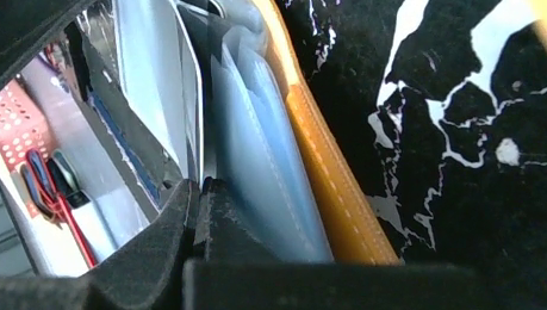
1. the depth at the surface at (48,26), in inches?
6.6 inches.
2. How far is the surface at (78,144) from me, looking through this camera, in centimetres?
53.7 centimetres.
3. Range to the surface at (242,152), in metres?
0.122 metres.
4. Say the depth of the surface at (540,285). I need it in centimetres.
9.1 centimetres.
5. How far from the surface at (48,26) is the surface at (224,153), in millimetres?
86 millimetres.
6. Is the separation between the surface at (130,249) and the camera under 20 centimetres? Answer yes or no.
Yes.
